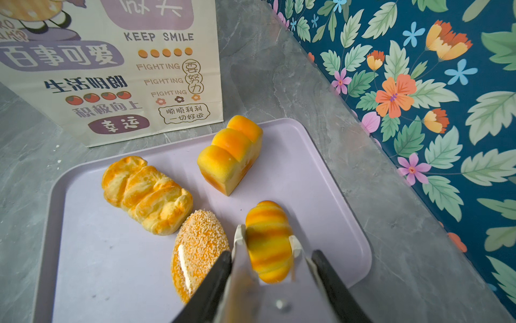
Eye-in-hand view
### Robot, is the seeded oval roll at (197,249) under 30 centimetres from your finger tips? (Y/N)
Y.

### Determine the lateral and vertical displacement of the end effector required to align it with the lilac tray at (97,266) in the end effector's frame. Answer in centimetres. No need to be exact.
Left by 20 centimetres, down by 11 centimetres.

### Exercise: find the lateral displacement from the fingertips to the braided roll at (145,193). Answer in centimetres. No need to be exact.
Left by 15 centimetres.

### Distance between end-effector fingertips and the blocky loaf at (228,156)? Answer in centimetres. No need to be exact.
Approximately 15 centimetres.

### Along the approach axis only, how far from the fingertips to the lilac tray at (97,266)? Answer in centimetres. No need to be exact.
Approximately 7 centimetres.

### how far do the fingers have to go forward to get to the braided roll at (145,193)
Answer in centimetres. No need to be exact.
Approximately 12 centimetres.

